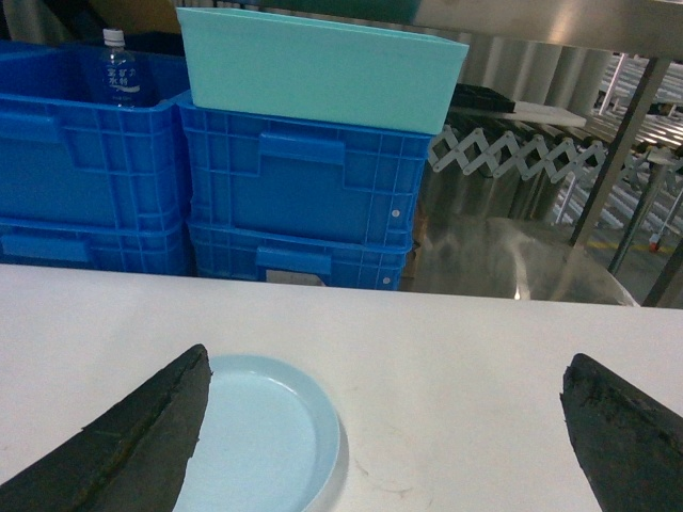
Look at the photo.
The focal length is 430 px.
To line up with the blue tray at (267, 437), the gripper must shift left.
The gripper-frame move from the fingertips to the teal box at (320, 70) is 47 mm left, 21 mm up and 439 mm forward.
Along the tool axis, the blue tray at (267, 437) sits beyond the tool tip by 165 mm.
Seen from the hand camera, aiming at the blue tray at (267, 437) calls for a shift down.
